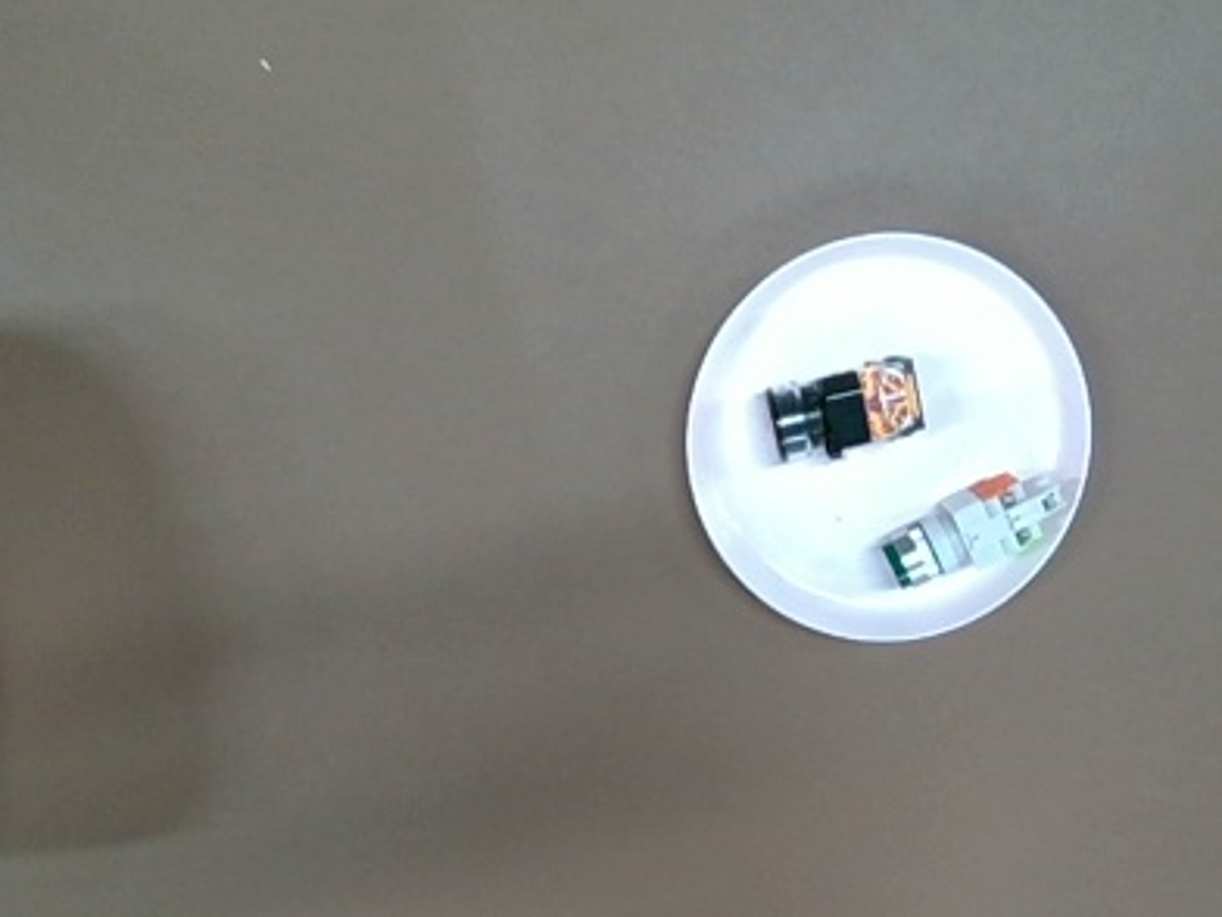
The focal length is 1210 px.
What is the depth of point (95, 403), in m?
0.557
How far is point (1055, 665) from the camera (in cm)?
59.1
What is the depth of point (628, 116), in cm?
52.7
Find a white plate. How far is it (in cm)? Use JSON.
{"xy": [799, 528], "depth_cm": 57.1}
